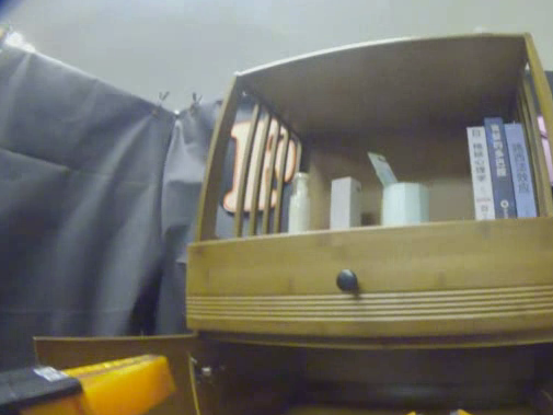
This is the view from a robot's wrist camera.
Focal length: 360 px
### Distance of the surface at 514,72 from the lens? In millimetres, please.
The surface at 514,72 sits about 531 millimetres away.

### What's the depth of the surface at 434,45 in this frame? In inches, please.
Estimated at 21.1 inches.

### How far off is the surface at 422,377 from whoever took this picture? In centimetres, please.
Depth: 57.6 centimetres.

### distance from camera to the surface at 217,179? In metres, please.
It's roughly 0.577 metres from the lens.

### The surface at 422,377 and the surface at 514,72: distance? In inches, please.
Estimated: 28.9 inches.

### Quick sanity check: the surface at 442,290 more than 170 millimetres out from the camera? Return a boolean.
true

